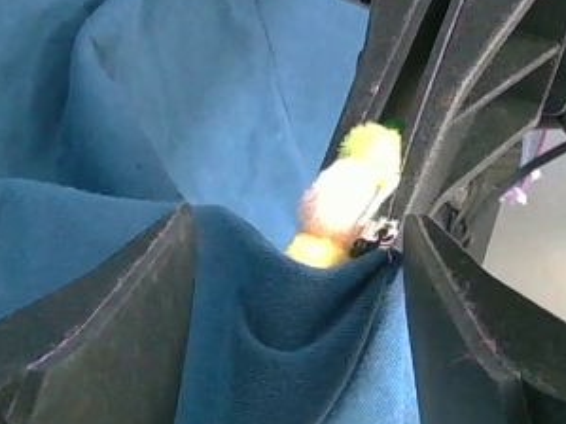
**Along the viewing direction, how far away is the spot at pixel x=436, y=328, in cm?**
Approx. 10.1 centimetres

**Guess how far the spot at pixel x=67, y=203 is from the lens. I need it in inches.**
Approx. 8.4 inches

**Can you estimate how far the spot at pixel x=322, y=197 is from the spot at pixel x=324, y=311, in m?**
Approx. 0.022 metres

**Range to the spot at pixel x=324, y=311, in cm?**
Approx. 14.3 centimetres

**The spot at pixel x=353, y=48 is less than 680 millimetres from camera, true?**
Yes

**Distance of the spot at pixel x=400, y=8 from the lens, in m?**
Approx. 0.160 metres

